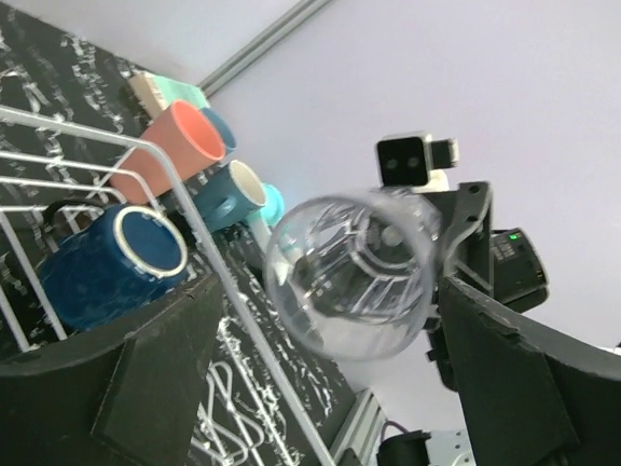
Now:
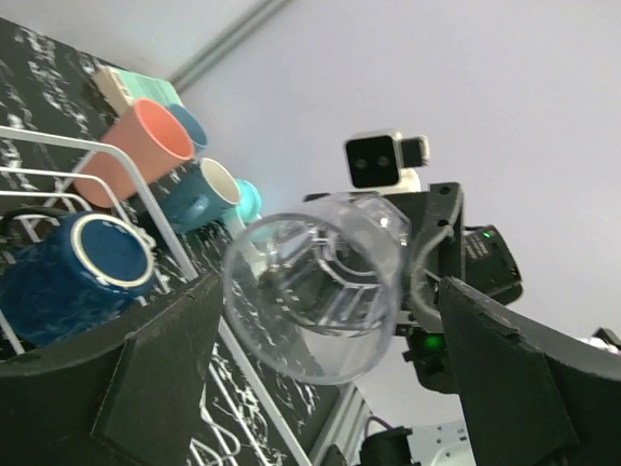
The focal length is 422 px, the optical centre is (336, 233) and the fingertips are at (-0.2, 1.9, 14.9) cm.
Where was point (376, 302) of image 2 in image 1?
[406, 294]
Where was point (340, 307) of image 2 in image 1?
[371, 297]
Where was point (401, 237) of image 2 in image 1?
[432, 231]
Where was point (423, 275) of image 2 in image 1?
[453, 266]
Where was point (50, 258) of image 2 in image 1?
[92, 246]
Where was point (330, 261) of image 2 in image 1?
[361, 253]
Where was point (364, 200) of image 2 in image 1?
[399, 192]
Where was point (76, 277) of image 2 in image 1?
[116, 265]
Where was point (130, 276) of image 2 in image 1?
[167, 266]
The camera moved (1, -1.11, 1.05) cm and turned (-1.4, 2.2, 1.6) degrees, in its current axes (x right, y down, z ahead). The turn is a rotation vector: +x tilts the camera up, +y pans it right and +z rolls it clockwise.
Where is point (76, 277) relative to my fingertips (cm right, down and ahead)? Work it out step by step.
In image 1: (116, 265)
Lens distortion: small, but the parallax is too slight for a reliable depth
Depth by eye ≈ 30.8 cm
Right of the camera ≈ -19.3 cm
Down from the camera ≈ 3.3 cm
Offset = (right, down, depth) - fingertips = (-19.3, 3.3, 30.8) - (-0.2, 1.9, 14.9) = (-19.1, 1.4, 15.9) cm
Between the fingers? no
